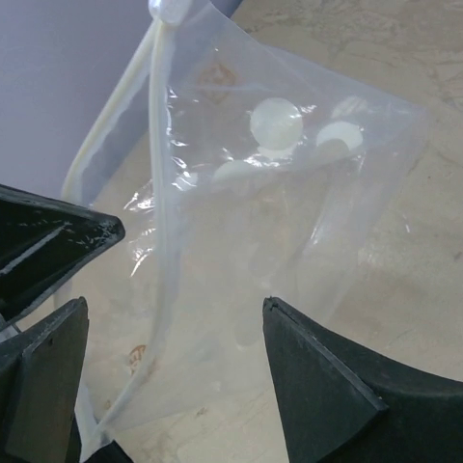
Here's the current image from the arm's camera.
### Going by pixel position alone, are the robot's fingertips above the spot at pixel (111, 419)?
yes

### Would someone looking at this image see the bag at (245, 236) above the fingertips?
yes

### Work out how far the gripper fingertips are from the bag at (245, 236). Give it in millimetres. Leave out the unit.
377

